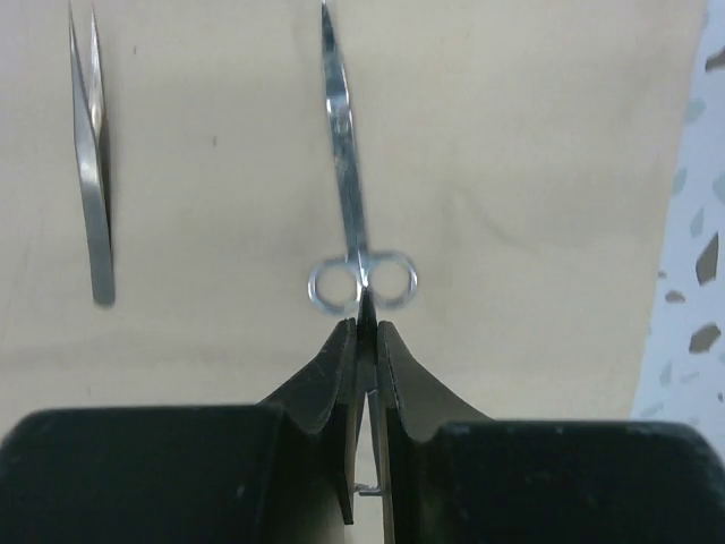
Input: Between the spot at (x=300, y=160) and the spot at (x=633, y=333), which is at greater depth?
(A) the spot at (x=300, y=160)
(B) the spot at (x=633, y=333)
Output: (B)
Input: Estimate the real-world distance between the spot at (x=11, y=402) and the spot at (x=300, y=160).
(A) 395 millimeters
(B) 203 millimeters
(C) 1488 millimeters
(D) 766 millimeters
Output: (B)
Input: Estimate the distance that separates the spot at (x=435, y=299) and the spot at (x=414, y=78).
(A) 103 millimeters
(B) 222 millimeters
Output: (A)
